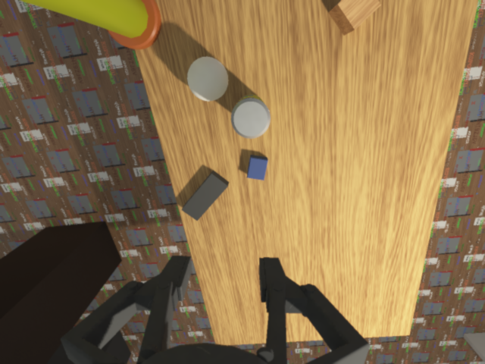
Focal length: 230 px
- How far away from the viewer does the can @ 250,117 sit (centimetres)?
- 30.6 centimetres.
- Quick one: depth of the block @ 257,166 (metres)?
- 0.451 metres.
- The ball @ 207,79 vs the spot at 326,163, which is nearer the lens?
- The ball @ 207,79.
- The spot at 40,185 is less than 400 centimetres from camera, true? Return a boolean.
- True
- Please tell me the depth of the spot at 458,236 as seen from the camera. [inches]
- 58.6 inches.
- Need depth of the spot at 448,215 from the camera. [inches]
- 56.5 inches.
